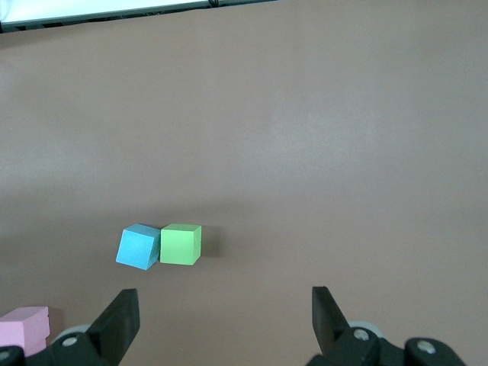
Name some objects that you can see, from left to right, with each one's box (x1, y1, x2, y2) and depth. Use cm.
pink cube: [0, 307, 50, 357]; 54.6 cm
blue cube: [116, 224, 161, 270]; 52.3 cm
green cube: [160, 223, 201, 265]; 51.7 cm

